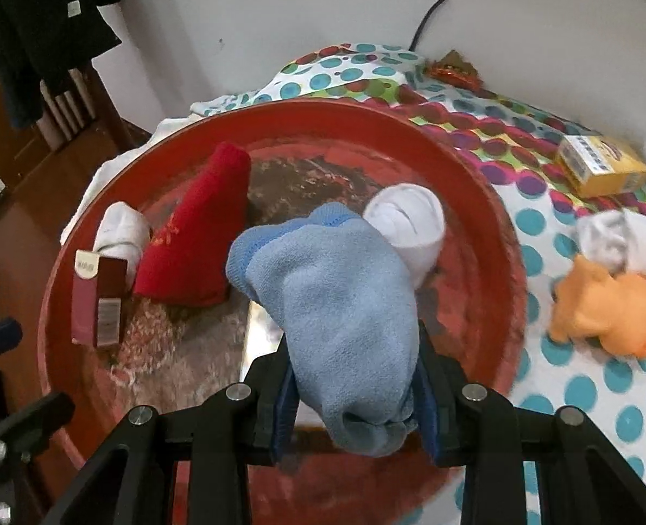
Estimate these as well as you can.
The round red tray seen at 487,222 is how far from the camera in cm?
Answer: 18.0
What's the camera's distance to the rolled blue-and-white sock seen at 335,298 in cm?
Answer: 9.4
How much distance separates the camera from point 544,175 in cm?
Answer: 23.0
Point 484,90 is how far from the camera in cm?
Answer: 31.2
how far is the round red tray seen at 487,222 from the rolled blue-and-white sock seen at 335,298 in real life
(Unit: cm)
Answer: 13.1
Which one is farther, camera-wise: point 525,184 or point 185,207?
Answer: point 525,184
